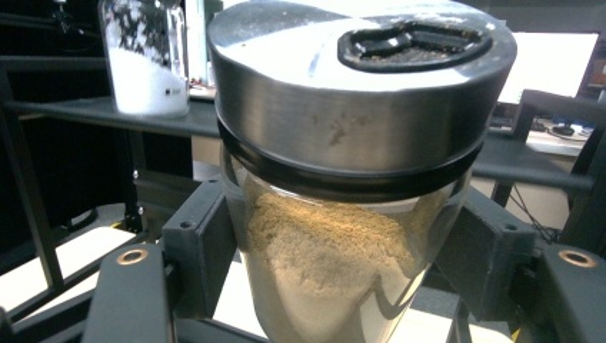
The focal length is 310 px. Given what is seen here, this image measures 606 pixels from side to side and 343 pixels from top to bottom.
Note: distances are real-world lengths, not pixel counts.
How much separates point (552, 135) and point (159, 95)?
175.0cm

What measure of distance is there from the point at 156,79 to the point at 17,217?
1.355 m

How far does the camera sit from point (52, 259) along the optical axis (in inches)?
10.53

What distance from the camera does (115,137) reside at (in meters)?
1.515

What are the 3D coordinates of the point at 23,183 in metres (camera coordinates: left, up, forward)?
(0.217, -0.009, 0.240)

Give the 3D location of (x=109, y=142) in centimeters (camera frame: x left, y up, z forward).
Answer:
(97.3, 14.9, 155.7)

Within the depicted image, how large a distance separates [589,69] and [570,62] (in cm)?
8.6

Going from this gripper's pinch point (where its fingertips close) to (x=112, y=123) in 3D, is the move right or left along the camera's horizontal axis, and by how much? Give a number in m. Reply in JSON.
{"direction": "left", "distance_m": 0.133}

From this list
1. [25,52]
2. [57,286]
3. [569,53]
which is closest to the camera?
[57,286]

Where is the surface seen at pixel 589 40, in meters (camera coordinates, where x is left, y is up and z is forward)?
(-1.381, 0.632, 1.492)

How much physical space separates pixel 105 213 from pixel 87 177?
1.144ft

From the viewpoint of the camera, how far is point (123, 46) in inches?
8.31

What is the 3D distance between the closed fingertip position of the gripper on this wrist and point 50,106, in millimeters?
233

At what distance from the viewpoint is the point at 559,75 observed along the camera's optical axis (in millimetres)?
1572

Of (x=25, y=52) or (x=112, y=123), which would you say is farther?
(x=25, y=52)

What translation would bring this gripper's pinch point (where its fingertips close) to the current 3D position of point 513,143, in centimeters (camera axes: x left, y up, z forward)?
(-13.7, 2.6, 10.2)

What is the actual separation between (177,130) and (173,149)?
4.153 feet

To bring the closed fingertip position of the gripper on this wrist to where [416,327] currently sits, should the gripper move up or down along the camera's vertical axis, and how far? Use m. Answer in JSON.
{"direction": "down", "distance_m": 0.204}

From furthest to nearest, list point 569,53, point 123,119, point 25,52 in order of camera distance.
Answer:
point 569,53 → point 25,52 → point 123,119

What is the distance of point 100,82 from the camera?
142.3 cm

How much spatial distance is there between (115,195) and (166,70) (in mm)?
1714

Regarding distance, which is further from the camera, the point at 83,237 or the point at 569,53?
the point at 569,53

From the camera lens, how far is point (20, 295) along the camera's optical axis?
40.5cm

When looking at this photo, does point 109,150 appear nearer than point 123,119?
No

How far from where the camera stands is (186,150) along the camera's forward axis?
4.333 ft

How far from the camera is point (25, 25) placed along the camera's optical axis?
109.4cm

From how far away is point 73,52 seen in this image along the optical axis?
123.7 cm
